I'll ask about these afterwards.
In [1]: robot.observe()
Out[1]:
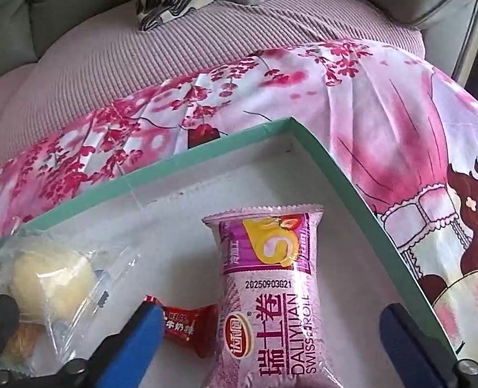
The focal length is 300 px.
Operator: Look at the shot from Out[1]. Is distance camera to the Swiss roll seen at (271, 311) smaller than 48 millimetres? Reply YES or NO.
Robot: NO.
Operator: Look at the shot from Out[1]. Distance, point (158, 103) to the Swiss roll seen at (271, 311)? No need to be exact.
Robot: Approximately 239 millimetres.
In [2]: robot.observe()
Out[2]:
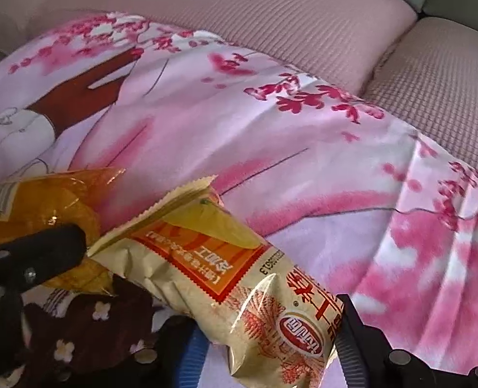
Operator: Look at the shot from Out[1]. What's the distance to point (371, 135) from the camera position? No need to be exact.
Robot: Approximately 214 millimetres.
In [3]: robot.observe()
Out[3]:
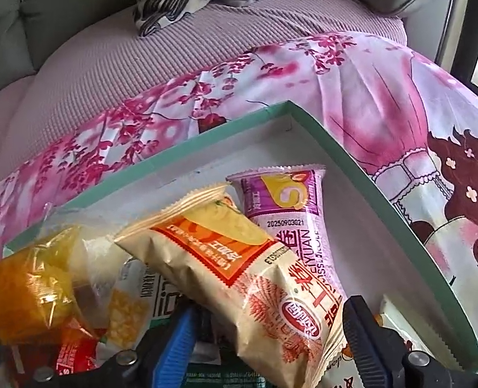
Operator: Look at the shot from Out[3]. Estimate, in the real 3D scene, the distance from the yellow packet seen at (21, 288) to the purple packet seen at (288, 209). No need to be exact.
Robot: Approximately 152 millimetres.
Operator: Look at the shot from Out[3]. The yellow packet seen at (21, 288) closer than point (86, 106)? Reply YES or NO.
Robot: YES.
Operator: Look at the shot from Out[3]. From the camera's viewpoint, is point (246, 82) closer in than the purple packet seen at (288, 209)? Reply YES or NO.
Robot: NO.
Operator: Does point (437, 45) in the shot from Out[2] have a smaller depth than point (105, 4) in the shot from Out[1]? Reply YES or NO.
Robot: YES.
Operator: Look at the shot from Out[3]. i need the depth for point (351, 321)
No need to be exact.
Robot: Approximately 93 millimetres.
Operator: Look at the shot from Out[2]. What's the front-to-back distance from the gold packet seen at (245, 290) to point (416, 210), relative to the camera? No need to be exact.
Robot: Approximately 81 millimetres.
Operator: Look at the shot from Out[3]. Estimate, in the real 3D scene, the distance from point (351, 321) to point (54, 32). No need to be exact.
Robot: Approximately 972 millimetres.
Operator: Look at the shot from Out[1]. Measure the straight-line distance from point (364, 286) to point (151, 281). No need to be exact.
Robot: Approximately 124 millimetres.
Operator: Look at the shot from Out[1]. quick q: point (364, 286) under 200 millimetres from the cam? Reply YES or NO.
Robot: YES.
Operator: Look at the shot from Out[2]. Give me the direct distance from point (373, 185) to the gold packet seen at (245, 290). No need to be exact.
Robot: Approximately 126 millimetres.
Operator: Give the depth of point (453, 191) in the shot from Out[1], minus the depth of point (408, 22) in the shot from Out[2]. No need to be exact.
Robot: -317 millimetres.
